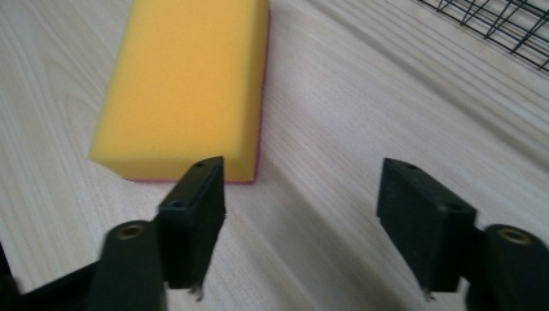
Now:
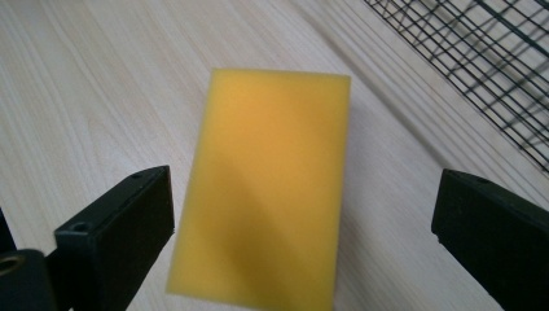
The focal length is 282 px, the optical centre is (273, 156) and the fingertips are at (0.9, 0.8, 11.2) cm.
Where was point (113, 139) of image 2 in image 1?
[68, 75]
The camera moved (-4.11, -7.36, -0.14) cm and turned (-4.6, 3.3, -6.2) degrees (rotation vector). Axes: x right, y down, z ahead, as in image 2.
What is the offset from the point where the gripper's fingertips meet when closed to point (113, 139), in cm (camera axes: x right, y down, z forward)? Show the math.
Match in image 1: (68, 75)
Lens distortion: small
With the camera's turn undone = (68, 75) rotated by (4.6, -3.3, 6.2) degrees = (47, 21)
Shift in y = 21 - 139 = -118 px
Pixels from centre = 21 - 156 = -135 px
Depth = (focal length * move down - pixels from centre * move ahead) / shift = (282 * (-7.36) - (-135) * (-0.14)) / (-118) = (-2075.52 - 18.9) / (-118) = -2094.42 / (-118) = 17.7 cm
Right of the camera = (x - centre x) * depth / focal length = (113 - 273) * 17.7 / 282 = -10.0 cm
Down from the camera = (y - centre y) * depth / focal length = (139 - 156) * 17.7 / 282 = -1.1 cm
Offset = (right, down, depth) - fingertips = (-10.0, -1.1, 17.7) - (0.9, 0.8, 11.2) = (-10.9, -1.9, 6.5) cm
Between the fingers? no
